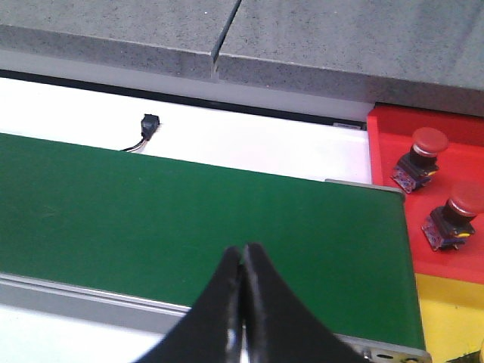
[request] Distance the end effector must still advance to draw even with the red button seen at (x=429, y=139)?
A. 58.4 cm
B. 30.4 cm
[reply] B
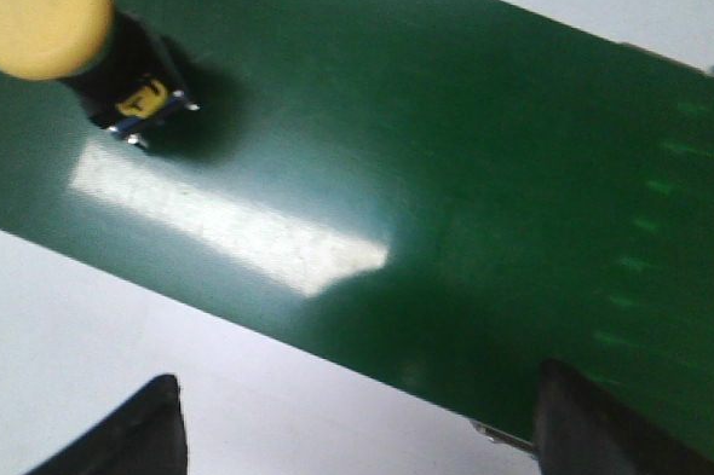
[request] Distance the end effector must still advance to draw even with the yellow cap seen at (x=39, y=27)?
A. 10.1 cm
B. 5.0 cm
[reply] B
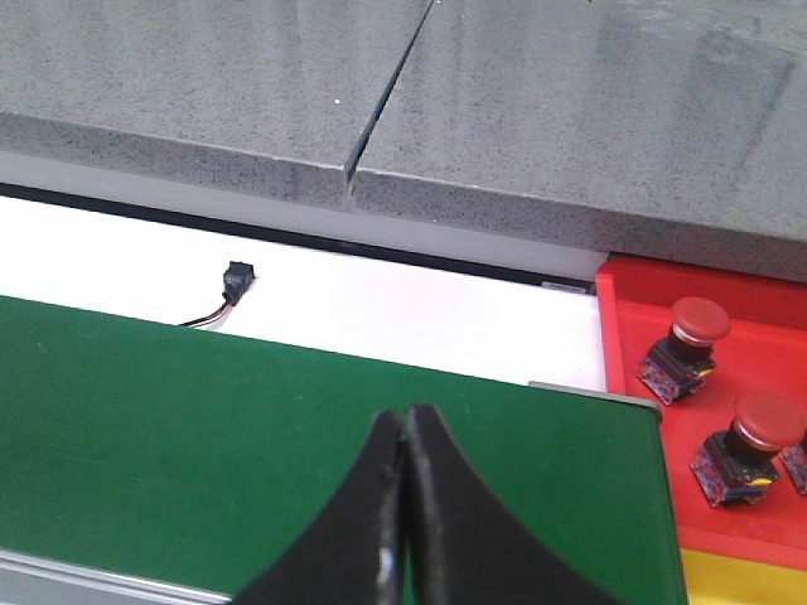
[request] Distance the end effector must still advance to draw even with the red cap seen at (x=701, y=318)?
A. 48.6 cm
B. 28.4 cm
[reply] B
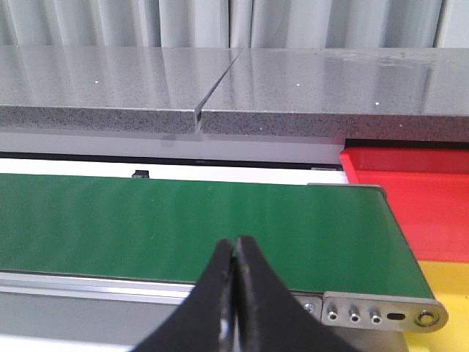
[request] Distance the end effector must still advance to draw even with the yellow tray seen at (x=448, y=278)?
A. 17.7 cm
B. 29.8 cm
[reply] A
